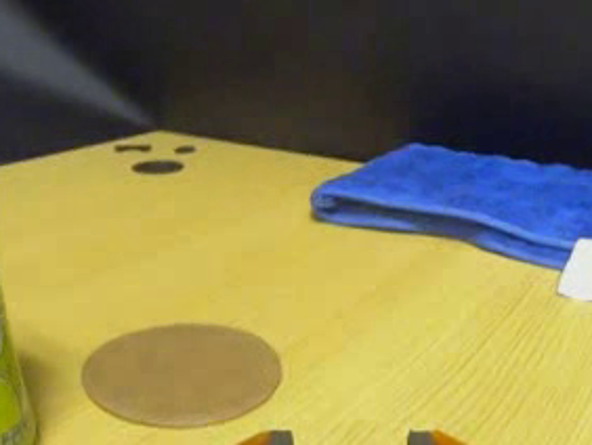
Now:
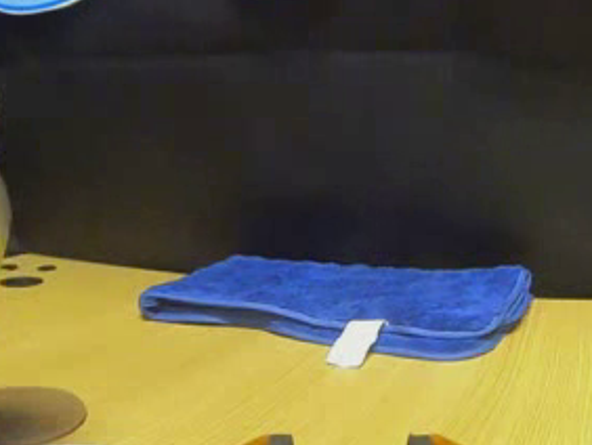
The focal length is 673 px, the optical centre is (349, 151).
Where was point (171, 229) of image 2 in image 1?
[341, 113]
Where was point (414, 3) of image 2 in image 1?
out of view
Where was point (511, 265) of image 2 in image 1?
out of view
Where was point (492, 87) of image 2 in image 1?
out of view
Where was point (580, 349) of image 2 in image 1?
out of view
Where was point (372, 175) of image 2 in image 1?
out of view
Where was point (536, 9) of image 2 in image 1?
out of view
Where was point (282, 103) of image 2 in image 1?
out of view
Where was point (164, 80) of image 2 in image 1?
out of view
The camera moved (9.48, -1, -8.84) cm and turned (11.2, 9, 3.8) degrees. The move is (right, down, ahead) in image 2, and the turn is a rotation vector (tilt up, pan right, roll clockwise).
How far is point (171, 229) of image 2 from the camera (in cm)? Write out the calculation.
In image 1: (341, 113)
Lens distortion: too large to triangulate
Depth by eye ≈ 76.6 cm
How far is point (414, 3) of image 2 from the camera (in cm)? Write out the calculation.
In image 1: out of view, so can't triangulate
Depth by eye ≈ 59.9 cm
